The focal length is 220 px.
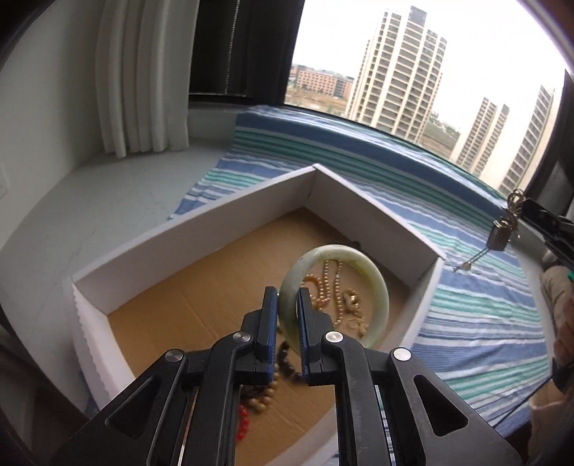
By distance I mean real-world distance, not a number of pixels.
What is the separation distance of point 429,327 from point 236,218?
0.384m

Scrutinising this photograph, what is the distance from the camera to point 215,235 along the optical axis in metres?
0.326

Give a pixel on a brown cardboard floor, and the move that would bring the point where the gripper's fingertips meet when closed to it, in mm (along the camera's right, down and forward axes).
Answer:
(201, 286), offset (-123, 38, 172)

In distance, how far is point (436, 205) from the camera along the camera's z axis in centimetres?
62.5

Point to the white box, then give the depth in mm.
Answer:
(201, 229), 295 mm

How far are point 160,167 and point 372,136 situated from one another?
25.43 inches

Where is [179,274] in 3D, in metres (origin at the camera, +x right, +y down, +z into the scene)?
(-0.160, 0.056, 0.308)

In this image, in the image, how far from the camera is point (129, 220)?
15.07 inches

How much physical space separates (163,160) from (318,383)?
0.680 metres

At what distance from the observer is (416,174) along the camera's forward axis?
59.5 cm

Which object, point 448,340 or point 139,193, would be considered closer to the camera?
point 448,340

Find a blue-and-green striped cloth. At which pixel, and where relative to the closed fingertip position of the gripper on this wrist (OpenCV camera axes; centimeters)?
(466, 322), offset (37.7, 14.3, 18.9)

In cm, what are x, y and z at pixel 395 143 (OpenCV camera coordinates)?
(36.5, -31.2, 62.3)

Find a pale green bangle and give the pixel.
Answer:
(362,272)

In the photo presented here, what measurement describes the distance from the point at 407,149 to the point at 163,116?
30.55 inches

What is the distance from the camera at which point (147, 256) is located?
0.245 meters

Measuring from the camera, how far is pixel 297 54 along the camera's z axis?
1.793 feet

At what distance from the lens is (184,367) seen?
6.3 centimetres

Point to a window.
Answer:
[466, 43]

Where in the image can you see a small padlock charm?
(498, 238)

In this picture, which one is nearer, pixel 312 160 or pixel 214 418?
pixel 214 418

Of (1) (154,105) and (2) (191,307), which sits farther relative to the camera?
(1) (154,105)

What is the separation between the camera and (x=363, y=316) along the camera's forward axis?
313 millimetres
